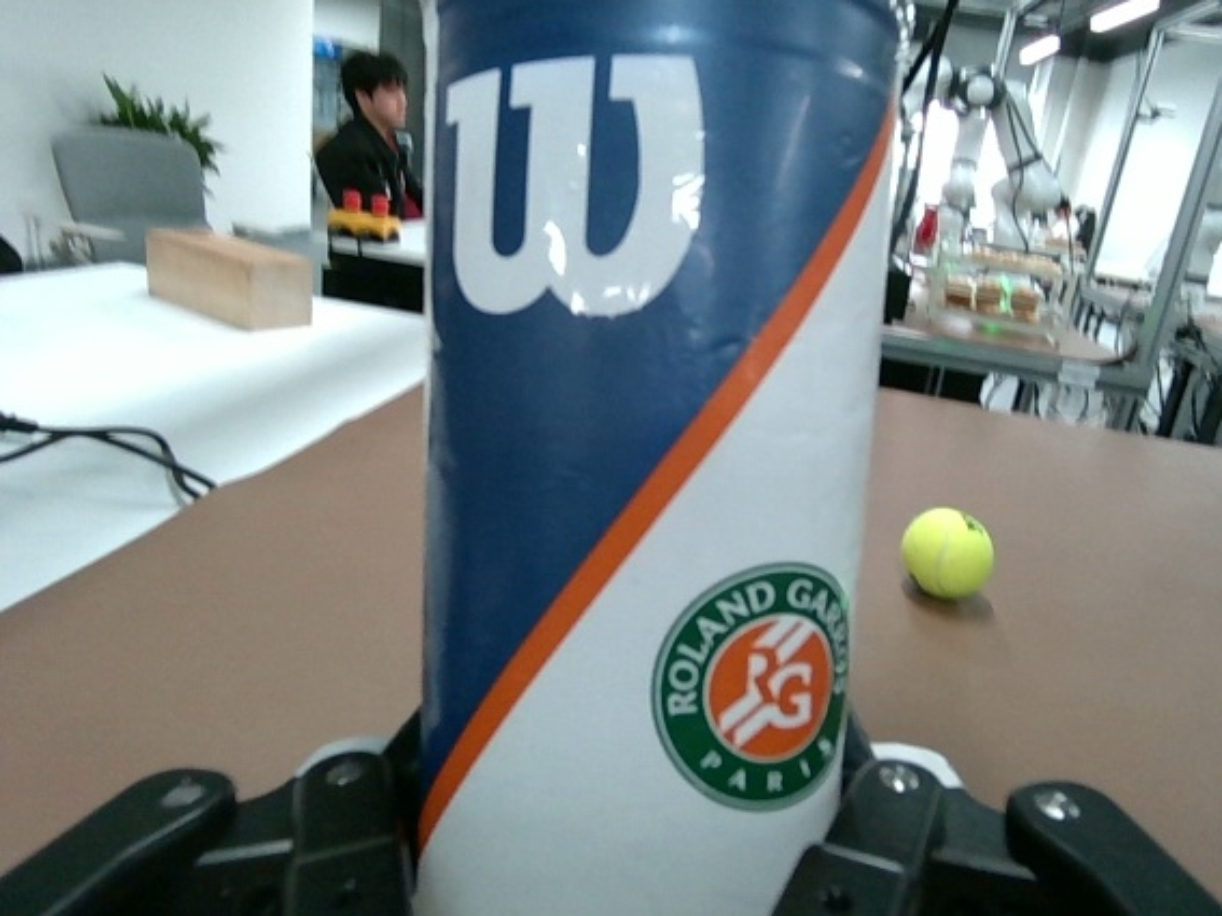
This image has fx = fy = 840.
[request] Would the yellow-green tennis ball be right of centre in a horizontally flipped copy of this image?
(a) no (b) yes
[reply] a
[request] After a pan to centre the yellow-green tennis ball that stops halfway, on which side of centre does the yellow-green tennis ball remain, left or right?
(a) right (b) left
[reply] a
